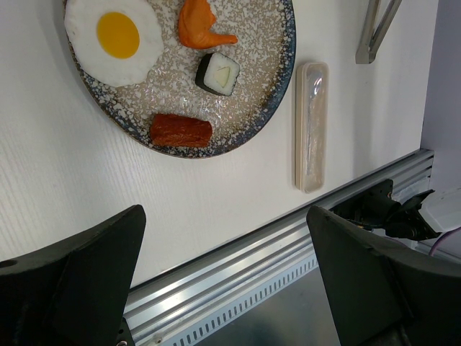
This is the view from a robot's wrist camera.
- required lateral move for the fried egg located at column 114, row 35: Left
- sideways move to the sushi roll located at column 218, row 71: Left 1.4 cm
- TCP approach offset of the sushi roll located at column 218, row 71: 21.2 cm
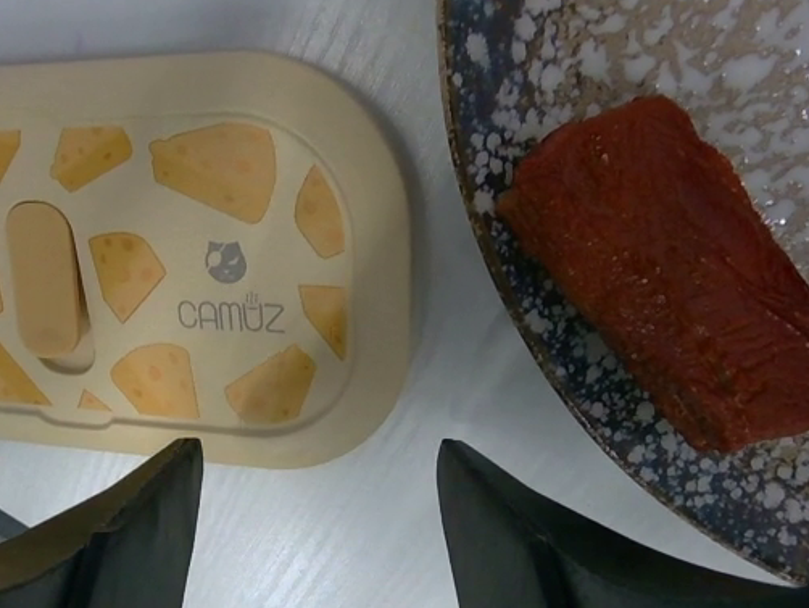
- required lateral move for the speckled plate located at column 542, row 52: Right
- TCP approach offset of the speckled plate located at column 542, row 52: 3.7 cm
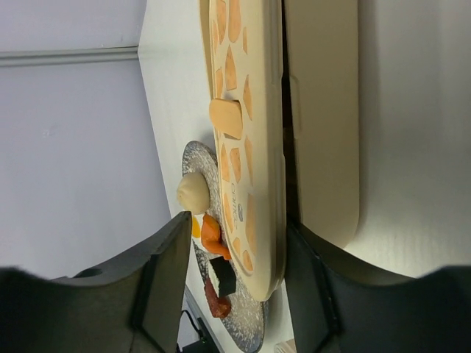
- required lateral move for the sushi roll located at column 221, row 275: Left
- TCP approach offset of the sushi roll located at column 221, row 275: 5.9 cm
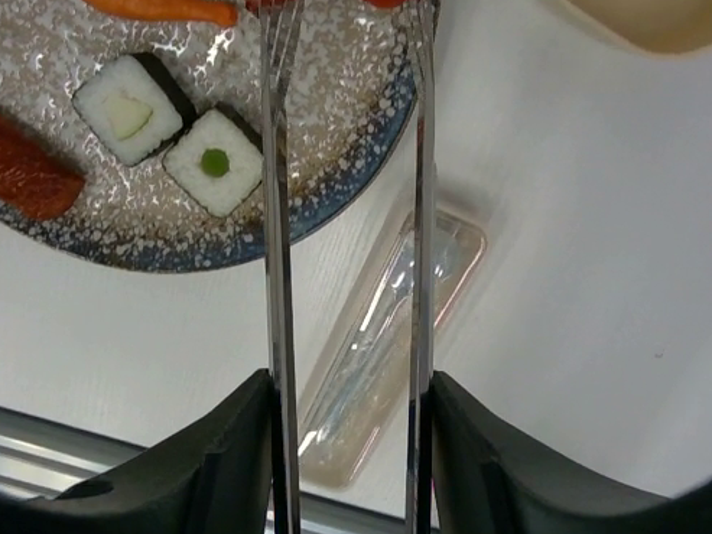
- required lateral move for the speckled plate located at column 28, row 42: Left
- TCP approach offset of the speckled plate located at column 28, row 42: 18.6 cm
